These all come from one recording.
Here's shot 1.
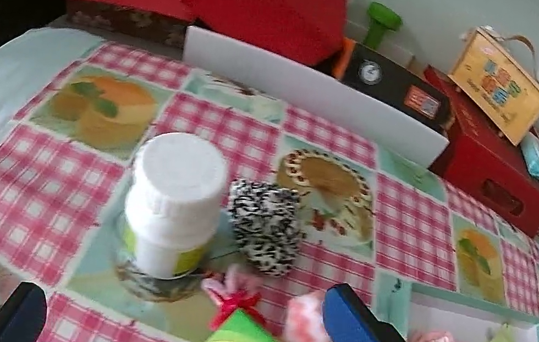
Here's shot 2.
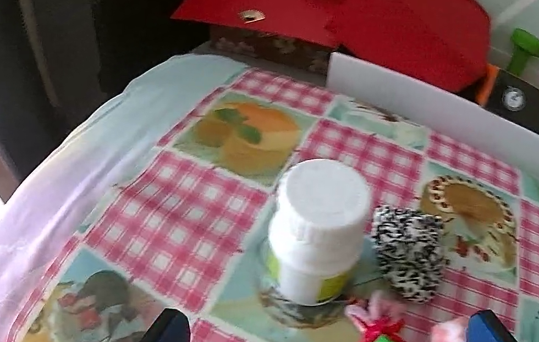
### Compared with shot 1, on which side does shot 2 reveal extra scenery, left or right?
Left

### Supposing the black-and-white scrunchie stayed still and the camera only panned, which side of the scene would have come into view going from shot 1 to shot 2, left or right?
Left

